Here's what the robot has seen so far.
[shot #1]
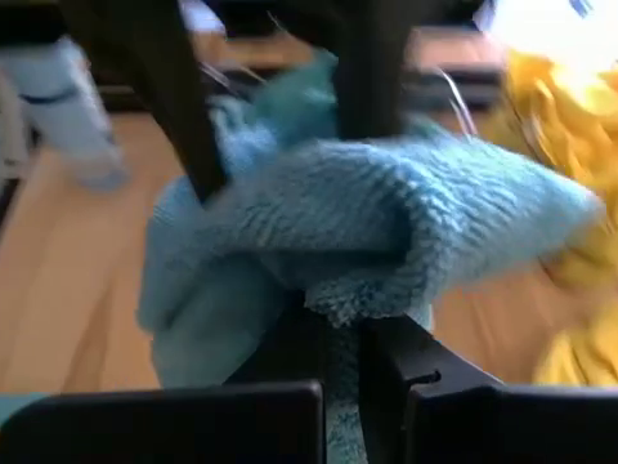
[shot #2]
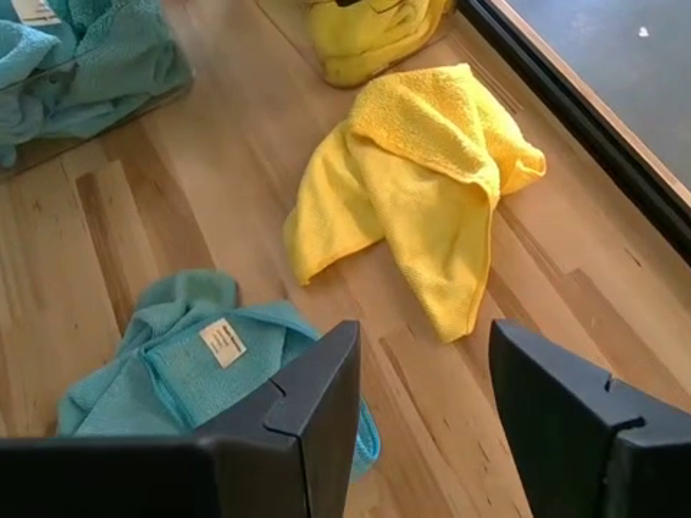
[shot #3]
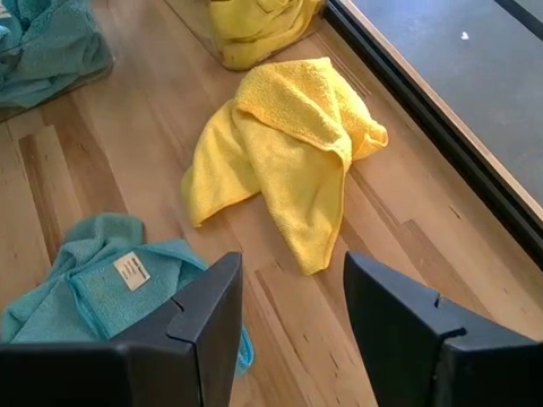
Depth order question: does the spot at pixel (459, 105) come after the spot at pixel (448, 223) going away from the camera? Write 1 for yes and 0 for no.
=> 1
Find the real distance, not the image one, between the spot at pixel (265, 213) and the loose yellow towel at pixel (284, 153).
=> 6.4 cm
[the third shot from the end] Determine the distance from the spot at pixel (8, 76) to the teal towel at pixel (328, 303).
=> 38.2 cm
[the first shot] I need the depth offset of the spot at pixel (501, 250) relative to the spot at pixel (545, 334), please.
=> -29.7 cm
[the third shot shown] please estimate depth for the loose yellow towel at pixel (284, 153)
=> 37.2 cm
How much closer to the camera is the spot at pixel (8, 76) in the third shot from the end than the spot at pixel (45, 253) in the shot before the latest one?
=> 8.5 cm
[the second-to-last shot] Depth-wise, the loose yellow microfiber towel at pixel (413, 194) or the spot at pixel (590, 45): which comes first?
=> The loose yellow microfiber towel at pixel (413, 194)
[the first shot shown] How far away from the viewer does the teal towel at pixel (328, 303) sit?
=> 9.0 cm
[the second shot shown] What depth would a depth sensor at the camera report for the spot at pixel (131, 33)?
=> 40.0 cm
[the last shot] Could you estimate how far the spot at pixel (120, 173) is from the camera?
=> 39.6 cm
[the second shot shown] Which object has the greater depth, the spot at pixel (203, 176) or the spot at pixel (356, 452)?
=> The spot at pixel (203, 176)
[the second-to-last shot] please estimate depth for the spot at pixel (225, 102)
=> 46.2 cm
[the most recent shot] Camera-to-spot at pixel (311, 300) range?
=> 33.3 cm
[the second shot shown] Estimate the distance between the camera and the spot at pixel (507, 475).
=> 29.5 cm
